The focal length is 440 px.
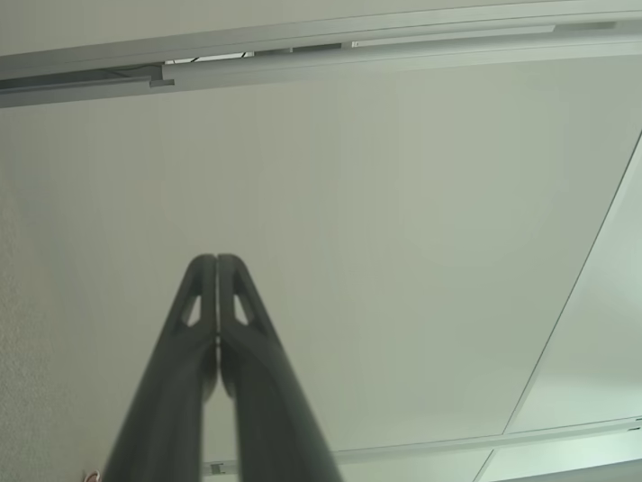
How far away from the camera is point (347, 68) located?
0.642m

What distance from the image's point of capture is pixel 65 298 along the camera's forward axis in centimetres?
72.8

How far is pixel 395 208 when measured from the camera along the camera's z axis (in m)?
0.795

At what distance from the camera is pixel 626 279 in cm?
102.0

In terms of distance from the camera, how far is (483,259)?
2.970 ft

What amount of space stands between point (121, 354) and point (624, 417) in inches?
52.93

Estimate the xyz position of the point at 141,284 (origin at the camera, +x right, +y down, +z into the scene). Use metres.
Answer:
(-0.323, 0.081, 0.757)

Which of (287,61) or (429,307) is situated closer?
(287,61)

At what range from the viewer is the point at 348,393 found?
3.427ft

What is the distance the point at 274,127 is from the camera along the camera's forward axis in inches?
25.98

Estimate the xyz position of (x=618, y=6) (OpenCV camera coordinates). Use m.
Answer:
(0.403, -0.322, 0.681)

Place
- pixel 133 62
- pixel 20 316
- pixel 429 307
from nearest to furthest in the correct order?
pixel 20 316 < pixel 133 62 < pixel 429 307

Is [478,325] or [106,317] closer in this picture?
[106,317]

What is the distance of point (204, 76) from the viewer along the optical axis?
1.930 ft

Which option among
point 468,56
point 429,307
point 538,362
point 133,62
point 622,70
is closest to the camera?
point 133,62

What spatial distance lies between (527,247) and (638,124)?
0.258 metres

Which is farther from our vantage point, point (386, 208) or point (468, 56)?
point (386, 208)

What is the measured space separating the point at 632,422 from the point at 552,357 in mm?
471

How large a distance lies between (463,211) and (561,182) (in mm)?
169

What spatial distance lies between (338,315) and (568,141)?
48.8 cm

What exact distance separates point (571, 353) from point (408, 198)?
62.8 centimetres

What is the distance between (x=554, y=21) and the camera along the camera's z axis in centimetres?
67.0

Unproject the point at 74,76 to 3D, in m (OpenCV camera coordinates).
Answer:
(-0.330, -0.225, 0.538)
